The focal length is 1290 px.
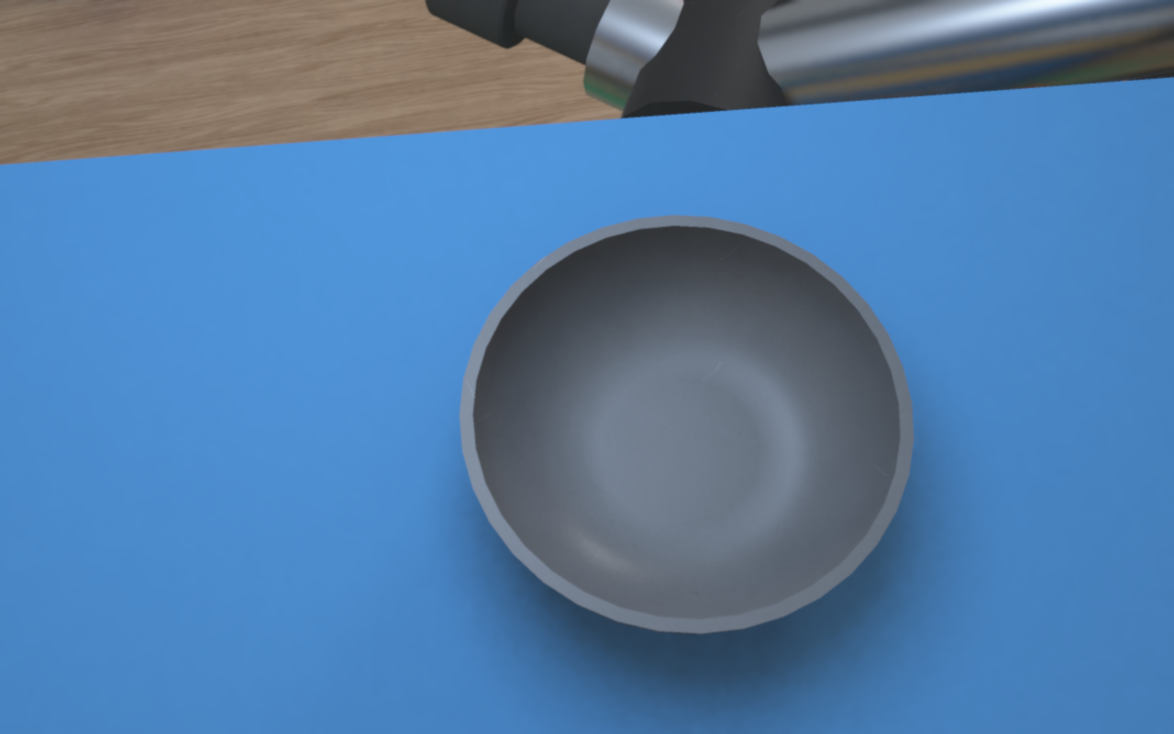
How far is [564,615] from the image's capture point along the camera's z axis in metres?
0.299

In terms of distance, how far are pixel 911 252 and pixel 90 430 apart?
0.214 m

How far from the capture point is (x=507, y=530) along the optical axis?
0.278 meters

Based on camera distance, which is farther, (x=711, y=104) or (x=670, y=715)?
(x=711, y=104)

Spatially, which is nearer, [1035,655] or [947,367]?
[1035,655]

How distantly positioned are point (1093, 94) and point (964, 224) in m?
0.059

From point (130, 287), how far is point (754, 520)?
0.560 feet

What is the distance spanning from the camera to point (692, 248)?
31.6 cm

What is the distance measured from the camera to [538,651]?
0.970 feet

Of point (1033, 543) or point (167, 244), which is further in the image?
point (167, 244)

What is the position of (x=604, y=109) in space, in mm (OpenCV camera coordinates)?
(26, -368, 1847)

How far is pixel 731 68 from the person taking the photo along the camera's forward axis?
66.2 centimetres

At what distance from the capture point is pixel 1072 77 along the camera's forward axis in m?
0.623

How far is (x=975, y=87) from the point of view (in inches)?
25.15

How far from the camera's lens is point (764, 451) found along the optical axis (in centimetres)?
31.3

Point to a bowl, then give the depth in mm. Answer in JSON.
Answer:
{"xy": [686, 424], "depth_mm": 316}

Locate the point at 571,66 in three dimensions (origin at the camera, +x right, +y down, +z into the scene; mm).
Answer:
(-22, -437, 1880)

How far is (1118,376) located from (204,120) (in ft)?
5.555
